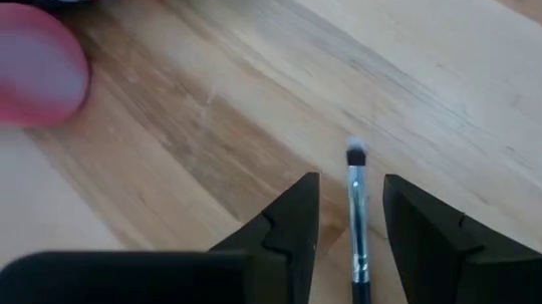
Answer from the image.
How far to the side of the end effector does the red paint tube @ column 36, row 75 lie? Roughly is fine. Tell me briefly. Close to 13 centimetres to the left.
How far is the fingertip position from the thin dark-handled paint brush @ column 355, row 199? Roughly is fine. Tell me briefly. roughly 2 centimetres
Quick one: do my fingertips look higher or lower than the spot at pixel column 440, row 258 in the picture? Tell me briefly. The fingertips are higher in the picture.
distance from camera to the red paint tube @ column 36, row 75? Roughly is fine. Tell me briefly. Estimated at 13 centimetres.
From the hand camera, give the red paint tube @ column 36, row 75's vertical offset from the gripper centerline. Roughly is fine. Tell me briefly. It's 3 centimetres up.
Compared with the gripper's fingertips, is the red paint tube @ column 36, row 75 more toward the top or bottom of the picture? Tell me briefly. The red paint tube @ column 36, row 75 is nearer the top of the picture than the gripper's fingertips.
